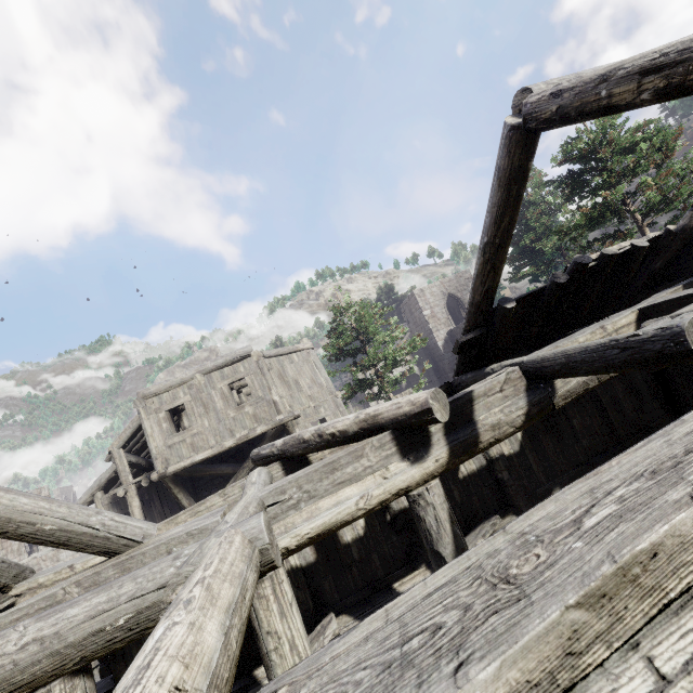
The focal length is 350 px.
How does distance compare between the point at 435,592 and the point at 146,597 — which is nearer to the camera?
the point at 435,592

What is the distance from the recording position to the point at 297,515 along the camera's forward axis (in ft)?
14.2

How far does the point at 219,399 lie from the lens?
1291cm

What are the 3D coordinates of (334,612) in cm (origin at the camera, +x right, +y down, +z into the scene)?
(-24, 505, 658)

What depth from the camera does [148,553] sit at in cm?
394

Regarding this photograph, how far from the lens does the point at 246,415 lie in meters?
12.9

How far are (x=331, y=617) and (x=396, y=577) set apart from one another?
149cm

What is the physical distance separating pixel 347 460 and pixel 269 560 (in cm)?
203

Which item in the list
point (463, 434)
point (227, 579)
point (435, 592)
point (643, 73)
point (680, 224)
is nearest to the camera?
point (435, 592)

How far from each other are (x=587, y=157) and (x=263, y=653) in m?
17.3

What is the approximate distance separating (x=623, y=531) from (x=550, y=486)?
813 cm

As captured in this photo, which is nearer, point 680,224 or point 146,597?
point 146,597

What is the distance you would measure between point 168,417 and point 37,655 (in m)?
11.2

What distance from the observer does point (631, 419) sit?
8.30 metres

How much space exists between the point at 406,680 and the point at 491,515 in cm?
743

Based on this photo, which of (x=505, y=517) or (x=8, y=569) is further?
(x=505, y=517)

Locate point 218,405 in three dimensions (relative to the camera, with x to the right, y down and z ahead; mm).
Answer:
(-4756, 2187, 12844)

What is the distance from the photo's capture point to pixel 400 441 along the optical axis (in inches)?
189

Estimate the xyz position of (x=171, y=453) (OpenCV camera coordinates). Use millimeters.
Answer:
(-6242, 3807, 12367)

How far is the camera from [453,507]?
24.0ft

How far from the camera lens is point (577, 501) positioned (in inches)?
43.9

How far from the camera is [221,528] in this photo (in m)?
3.02

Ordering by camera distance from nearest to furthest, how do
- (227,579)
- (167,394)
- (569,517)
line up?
(569,517) → (227,579) → (167,394)
